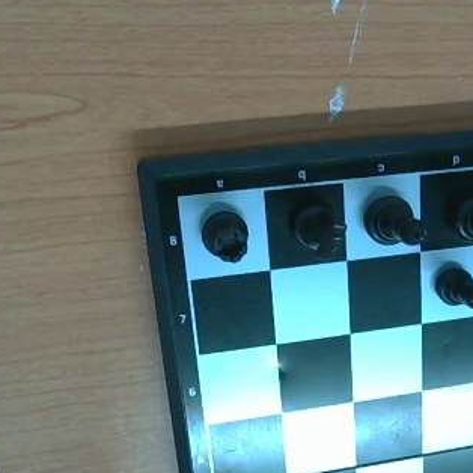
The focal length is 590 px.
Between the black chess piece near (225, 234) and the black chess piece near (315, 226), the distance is 3 cm.
